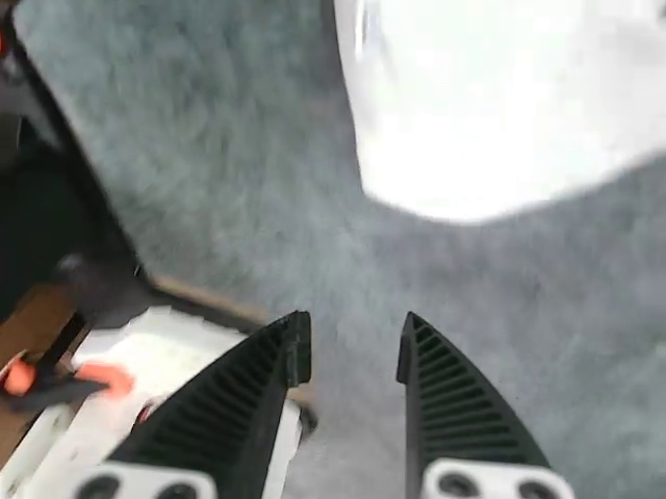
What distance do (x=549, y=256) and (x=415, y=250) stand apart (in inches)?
1.80

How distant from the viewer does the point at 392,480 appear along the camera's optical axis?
26.6 cm

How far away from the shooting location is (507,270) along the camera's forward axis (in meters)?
0.17

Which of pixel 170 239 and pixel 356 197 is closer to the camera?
pixel 356 197

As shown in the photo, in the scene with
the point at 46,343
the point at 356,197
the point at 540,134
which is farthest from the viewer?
the point at 46,343

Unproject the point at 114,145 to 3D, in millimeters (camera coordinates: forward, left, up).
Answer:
(155, 75, 34)

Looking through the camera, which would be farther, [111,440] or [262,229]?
[111,440]

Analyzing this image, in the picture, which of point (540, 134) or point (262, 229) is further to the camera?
point (262, 229)

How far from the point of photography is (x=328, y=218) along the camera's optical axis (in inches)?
6.46

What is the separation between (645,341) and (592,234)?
2.31 inches

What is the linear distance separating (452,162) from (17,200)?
0.13 meters

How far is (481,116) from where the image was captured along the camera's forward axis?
0.14 metres

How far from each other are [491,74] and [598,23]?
2.7 cm

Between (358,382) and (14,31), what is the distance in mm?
180

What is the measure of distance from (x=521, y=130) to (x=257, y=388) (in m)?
0.10

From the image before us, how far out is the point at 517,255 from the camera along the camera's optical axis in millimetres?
164

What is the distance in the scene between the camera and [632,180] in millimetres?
142

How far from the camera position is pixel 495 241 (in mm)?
161

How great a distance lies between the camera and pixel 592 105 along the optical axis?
0.427 ft

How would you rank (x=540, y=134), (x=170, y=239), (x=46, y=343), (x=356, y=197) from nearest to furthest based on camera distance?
1. (x=540, y=134)
2. (x=356, y=197)
3. (x=170, y=239)
4. (x=46, y=343)

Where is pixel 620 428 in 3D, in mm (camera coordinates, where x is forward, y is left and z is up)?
(214, -126, -82)

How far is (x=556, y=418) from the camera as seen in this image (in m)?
0.21

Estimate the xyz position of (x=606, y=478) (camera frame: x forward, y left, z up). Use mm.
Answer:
(240, -134, -117)
